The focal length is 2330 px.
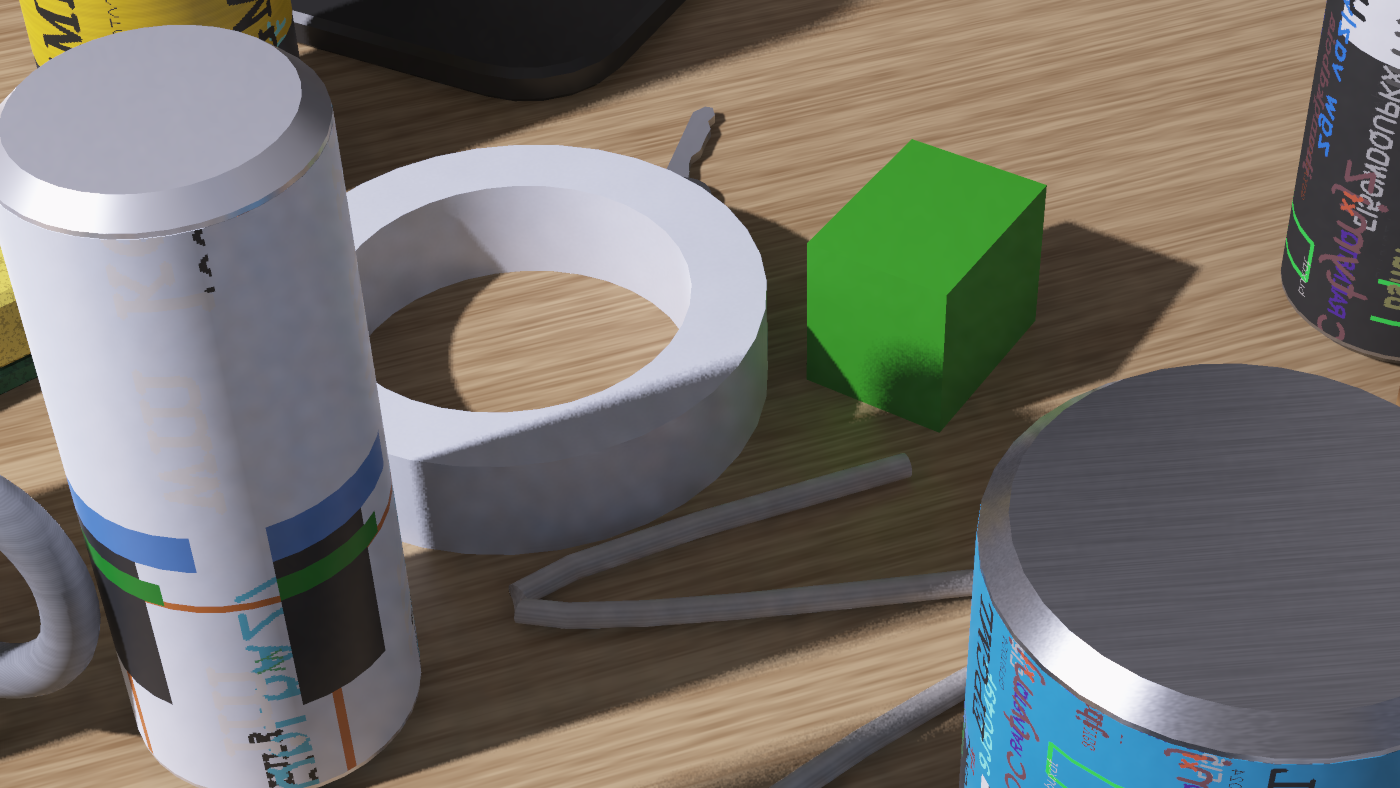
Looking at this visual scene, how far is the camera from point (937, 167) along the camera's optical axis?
49.7 centimetres

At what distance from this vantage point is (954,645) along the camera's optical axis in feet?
1.456

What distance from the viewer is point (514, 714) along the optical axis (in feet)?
1.424

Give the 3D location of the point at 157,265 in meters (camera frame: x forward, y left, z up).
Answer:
(0.337, 0.078, 0.019)

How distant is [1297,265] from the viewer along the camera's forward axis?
1.654 ft

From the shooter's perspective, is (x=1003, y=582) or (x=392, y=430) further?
(x=392, y=430)

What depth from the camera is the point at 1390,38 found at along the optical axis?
1.482 ft

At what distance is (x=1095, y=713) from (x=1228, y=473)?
0.144 ft

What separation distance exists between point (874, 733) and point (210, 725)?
0.118m

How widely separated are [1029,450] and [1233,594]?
0.037 metres

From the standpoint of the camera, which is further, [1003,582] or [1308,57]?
[1308,57]

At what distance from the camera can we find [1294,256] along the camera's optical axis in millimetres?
505

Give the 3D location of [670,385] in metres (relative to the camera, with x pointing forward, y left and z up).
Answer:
(0.466, 0.006, 0.002)

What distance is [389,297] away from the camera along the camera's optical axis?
0.521 m

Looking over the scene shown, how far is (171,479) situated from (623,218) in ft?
0.566

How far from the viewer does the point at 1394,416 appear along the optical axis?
1.068 ft
